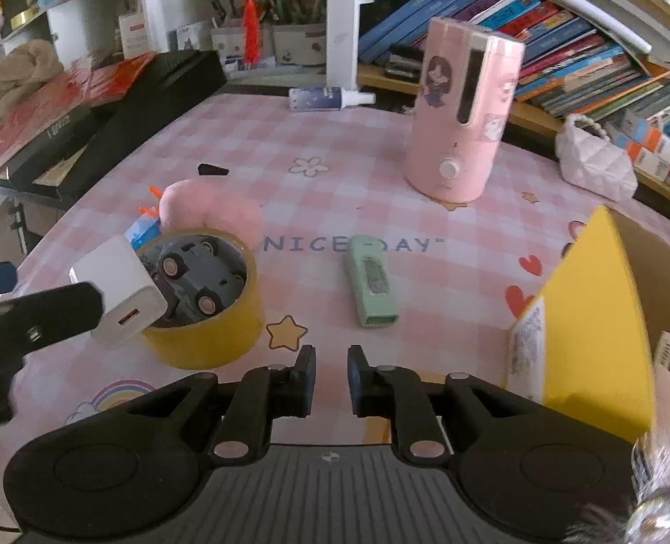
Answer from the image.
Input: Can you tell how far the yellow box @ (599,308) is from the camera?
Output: 10.5 cm.
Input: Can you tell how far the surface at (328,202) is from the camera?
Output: 28.6 cm.
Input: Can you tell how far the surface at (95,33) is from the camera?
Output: 58.4 cm.
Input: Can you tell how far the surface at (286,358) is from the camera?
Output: 19.3 cm.
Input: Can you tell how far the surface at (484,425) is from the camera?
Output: 6.1 cm.
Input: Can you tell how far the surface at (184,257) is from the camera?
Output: 17.6 cm.
